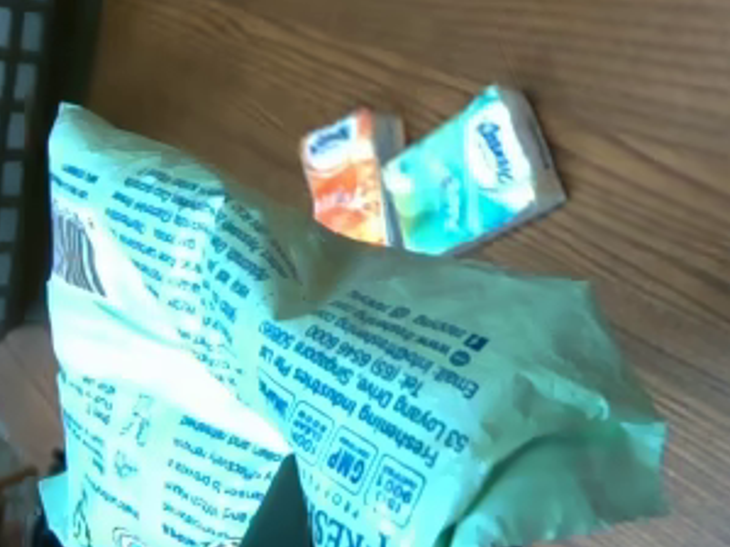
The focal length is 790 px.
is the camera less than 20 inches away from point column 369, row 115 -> Yes.
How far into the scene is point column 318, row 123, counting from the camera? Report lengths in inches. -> 17.1 inches.
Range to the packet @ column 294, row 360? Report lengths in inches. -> 3.3 inches.
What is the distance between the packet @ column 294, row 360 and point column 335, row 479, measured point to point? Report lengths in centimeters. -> 1.5 centimeters.
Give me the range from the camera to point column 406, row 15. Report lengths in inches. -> 15.2 inches.
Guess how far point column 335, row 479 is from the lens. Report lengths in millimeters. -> 75 millimeters.
